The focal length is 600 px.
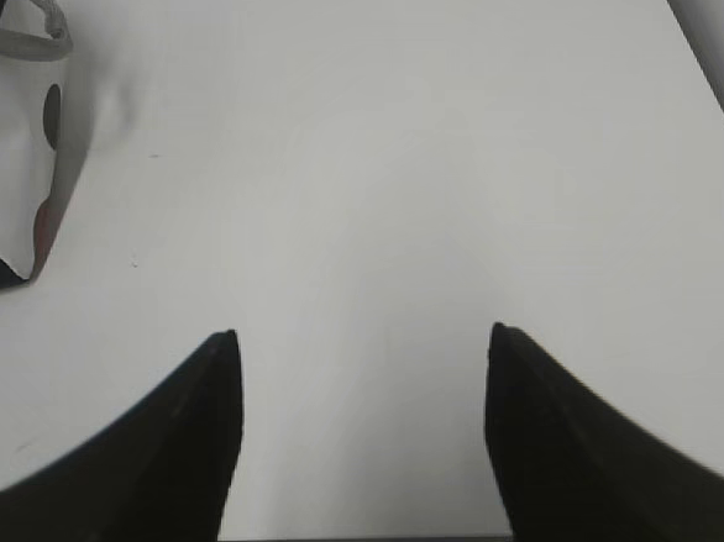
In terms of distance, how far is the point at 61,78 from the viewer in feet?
1.535

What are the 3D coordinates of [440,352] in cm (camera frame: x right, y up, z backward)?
(4.7, -4.8, -36.3)

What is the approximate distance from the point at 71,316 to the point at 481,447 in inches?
10.27

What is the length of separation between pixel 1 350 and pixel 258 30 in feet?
1.075

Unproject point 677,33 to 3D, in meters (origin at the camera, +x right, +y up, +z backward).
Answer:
(0.266, 0.200, -0.505)

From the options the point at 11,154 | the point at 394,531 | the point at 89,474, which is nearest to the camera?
the point at 89,474

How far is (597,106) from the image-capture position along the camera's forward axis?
46.3 cm

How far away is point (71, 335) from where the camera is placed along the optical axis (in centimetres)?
37.9

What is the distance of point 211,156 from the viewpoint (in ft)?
1.485

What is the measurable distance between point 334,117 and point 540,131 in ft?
0.517

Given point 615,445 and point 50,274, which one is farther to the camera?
point 50,274

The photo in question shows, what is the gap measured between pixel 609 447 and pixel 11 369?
37.8 cm

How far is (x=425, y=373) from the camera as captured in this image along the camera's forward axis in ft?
1.169

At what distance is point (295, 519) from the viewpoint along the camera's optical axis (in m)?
0.319

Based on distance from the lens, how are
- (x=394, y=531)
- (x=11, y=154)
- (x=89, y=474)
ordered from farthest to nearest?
(x=11, y=154), (x=394, y=531), (x=89, y=474)

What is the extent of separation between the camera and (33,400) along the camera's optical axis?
358mm

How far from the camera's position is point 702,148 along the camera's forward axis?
0.437 meters

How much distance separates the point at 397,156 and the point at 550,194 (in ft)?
0.370

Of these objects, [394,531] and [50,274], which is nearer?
[394,531]

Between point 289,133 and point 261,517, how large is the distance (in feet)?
0.893

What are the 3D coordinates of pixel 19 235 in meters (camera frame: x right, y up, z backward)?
(-0.220, 0.023, -0.394)

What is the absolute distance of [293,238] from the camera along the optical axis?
41.0 centimetres
